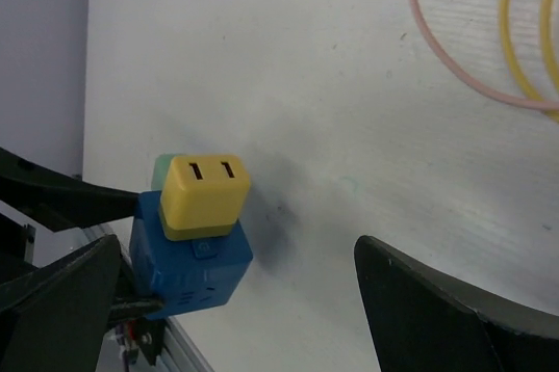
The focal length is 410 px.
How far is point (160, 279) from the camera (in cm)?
22.2
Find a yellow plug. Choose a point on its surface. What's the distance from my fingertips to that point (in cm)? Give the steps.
Where the fingertips would meet: at (236, 245), depth ≈ 14.9 cm
Yellow plug: at (205, 189), depth ≈ 20.8 cm
Ahead = object depth - fingertip depth = 20.8 - 14.9 = 5.9 cm
Right of the fingertips ≈ -1.6 cm
Down from the fingertips ≈ -2.1 cm
Distance = sqrt(ahead^2 + right^2 + down^2) = sqrt(5.9^2 + (-1.6)^2 + (-2.1)^2) = 6.5 cm
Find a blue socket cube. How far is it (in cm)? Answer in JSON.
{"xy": [196, 273], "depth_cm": 22.8}
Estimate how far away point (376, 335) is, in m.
0.13
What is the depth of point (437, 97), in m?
0.19
